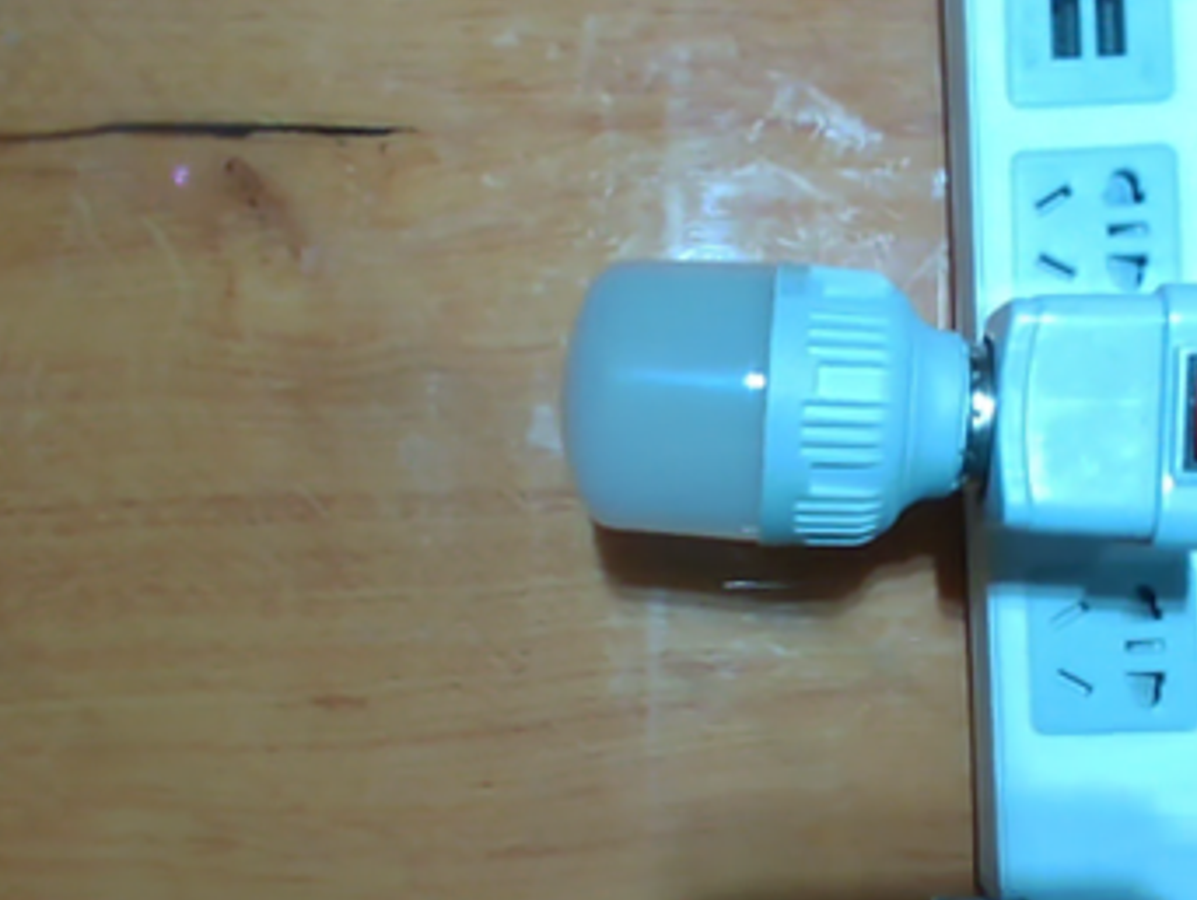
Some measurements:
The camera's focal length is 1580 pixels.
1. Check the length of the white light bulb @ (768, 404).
around 0.068 meters
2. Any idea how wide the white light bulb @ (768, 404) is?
About 0.045 meters.
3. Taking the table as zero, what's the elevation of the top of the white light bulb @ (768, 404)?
It reaches 0.091 meters.
